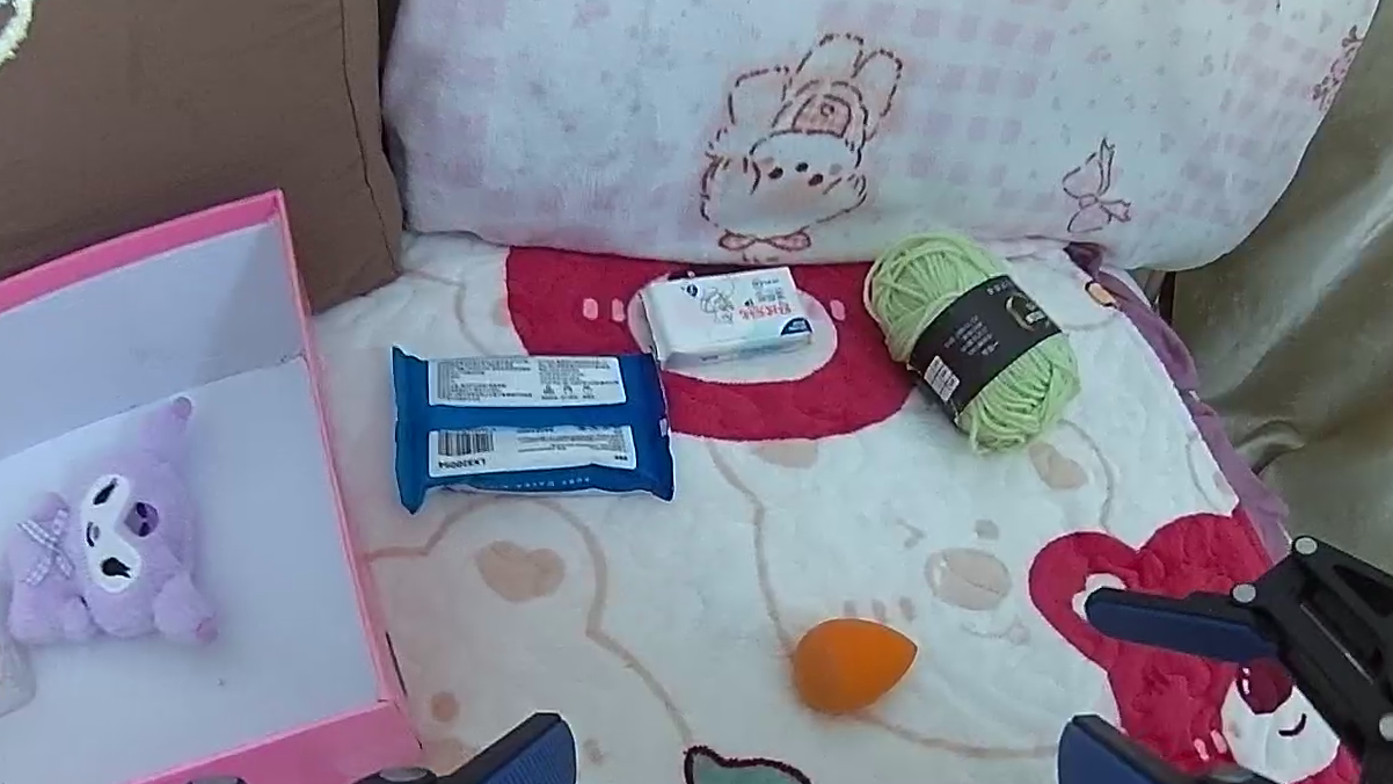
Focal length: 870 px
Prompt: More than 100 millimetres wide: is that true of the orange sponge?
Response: no

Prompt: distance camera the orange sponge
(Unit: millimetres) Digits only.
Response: 353

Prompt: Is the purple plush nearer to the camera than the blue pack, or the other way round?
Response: purple plush

